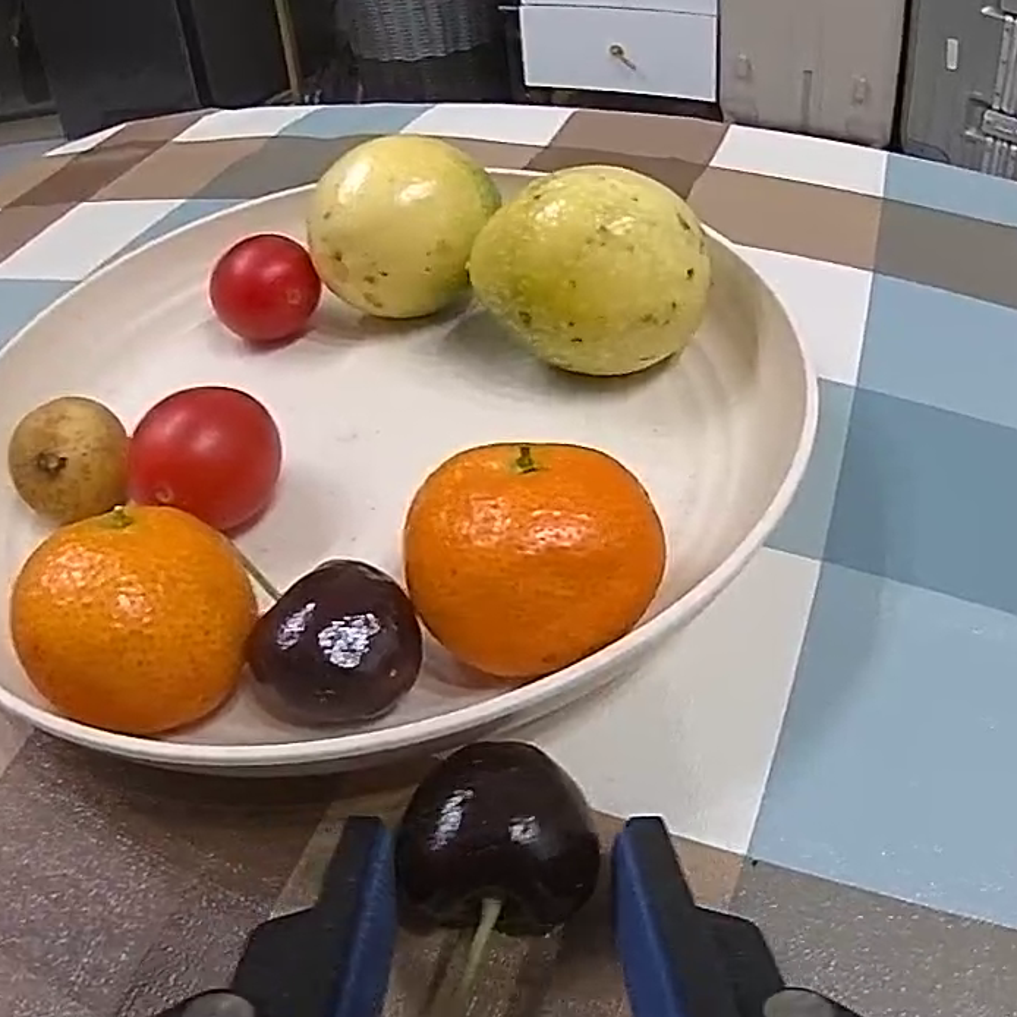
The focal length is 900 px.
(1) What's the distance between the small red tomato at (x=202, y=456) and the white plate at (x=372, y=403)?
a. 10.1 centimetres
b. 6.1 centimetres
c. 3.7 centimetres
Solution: b. 6.1 centimetres
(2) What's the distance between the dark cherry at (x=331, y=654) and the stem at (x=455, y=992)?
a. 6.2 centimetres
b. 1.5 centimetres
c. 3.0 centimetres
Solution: a. 6.2 centimetres
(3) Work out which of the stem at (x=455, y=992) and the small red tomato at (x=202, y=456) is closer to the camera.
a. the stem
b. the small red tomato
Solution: a. the stem
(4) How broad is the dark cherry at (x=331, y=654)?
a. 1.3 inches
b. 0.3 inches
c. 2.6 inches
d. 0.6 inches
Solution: a. 1.3 inches
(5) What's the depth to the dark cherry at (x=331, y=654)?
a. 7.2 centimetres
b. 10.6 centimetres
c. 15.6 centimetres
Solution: c. 15.6 centimetres
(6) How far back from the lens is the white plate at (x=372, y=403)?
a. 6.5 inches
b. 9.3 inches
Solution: b. 9.3 inches
